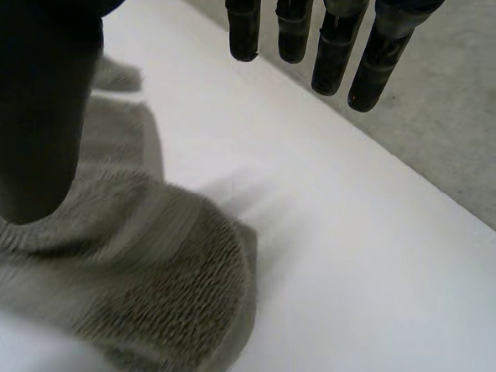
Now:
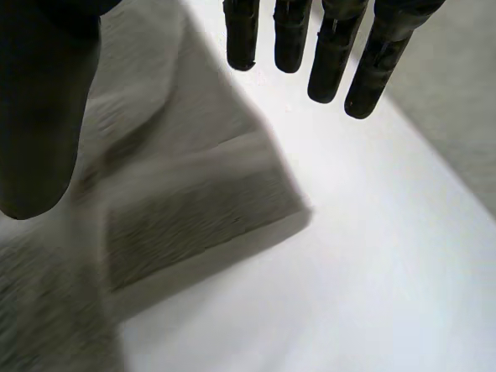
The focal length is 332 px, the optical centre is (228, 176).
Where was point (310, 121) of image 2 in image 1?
[331, 196]
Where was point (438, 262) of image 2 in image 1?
out of view
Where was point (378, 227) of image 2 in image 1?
[442, 308]
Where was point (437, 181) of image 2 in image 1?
[467, 232]
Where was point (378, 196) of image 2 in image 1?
[425, 267]
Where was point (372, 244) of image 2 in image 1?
[446, 335]
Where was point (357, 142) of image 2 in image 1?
[382, 208]
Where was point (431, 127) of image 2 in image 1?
[439, 174]
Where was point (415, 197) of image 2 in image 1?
[457, 258]
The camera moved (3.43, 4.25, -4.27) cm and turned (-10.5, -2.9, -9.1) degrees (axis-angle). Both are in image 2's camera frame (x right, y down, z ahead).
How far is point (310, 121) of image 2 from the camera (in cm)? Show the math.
Match in image 1: (331, 196)
Lens distortion: small
Corrected for the turn = (331, 196) rotated by (10.5, 2.9, 9.1) degrees = (350, 153)
Disparity in x = 350 - 310 = 40 px
Pixels from centre = 350 - 228 = 122 px
Depth = (focal length * move right - pixels from centre * move ahead) / disparity = (332 * 3.43 - 122 * (-4.27)) / 40 = (1138.76 - (-520.94)) / 40 = 1659.7 / 40 = 41.5 cm
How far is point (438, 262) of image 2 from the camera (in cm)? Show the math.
Match in image 1: out of view, so can't triangulate
Depth ≈ 38.0 cm
